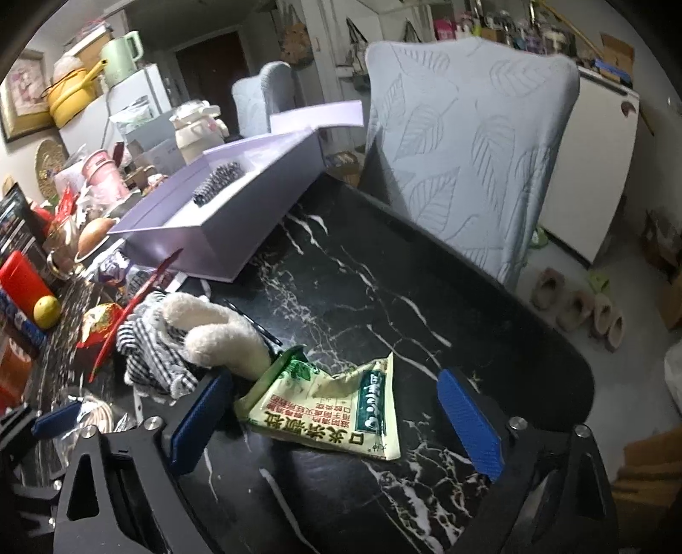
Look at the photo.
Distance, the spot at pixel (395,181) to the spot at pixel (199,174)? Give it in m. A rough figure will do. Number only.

0.37

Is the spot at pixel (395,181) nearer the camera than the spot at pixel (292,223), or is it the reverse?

spot at pixel (292,223)

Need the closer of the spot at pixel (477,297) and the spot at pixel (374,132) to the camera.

spot at pixel (477,297)

